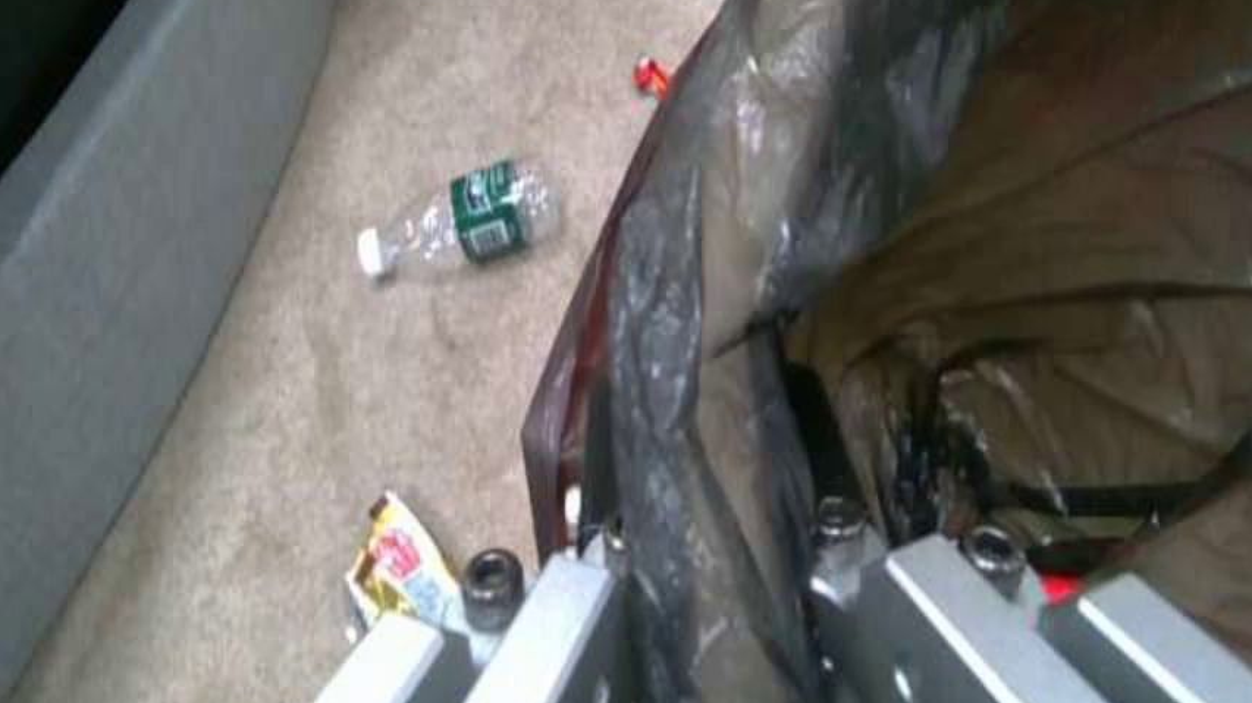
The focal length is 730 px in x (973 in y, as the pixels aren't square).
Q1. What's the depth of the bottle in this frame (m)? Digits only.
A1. 0.673

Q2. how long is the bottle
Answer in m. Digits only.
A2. 0.190

